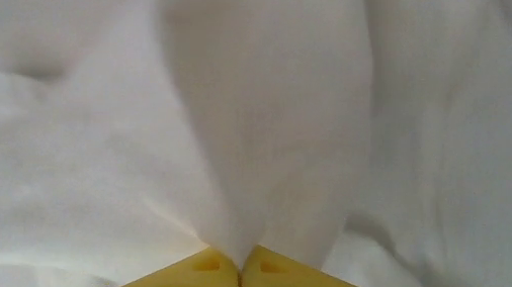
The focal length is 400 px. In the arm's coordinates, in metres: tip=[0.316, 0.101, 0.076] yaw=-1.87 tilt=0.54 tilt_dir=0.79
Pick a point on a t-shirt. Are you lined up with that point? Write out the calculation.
T-shirt: at (269, 134)
Going straight down, the gripper lands at: (323, 179)
Gap right in the picture ≈ -0.022 m
Gap up in the picture ≈ 0.014 m
Picture right, in the arm's axes = (cos(yaw), sin(yaw)) = (cos(-1.87), sin(-1.87)) = (-0.295, -0.956)
Picture up, in the arm's axes = (-sin(yaw), cos(yaw)) = (0.956, -0.295)
Move = gap right × picture right + gap up × picture up = -0.022 × (-0.295, -0.956) + 0.014 × (0.956, -0.295) = (0.020, 0.017) m
New position = tip + move = (0.316, 0.101) + (0.020, 0.017) = (0.336, 0.118) m
Distance to move = √(0.020² + 0.017²) = 0.026 m
Lined up (within 0.02 m)? 0.026 ≥ 0.02, so no
